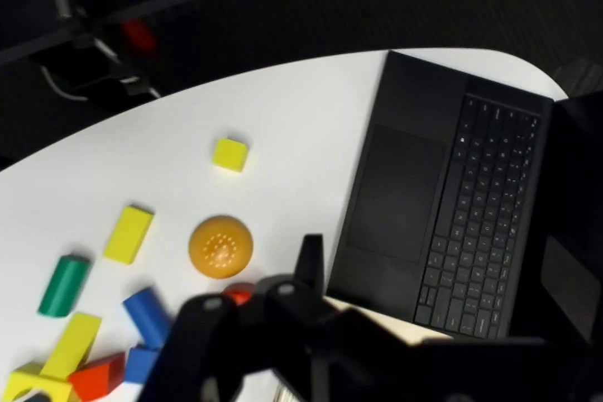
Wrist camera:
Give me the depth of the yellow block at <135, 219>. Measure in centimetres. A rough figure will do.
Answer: approx. 45 cm
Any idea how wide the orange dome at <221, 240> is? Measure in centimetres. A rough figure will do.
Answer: approx. 7 cm
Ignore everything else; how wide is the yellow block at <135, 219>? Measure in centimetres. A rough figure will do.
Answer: approx. 3 cm
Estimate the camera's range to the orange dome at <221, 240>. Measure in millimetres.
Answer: approx. 450 mm
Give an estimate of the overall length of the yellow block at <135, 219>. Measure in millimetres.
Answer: approx. 59 mm
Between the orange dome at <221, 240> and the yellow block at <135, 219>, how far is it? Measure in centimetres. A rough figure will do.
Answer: approx. 10 cm
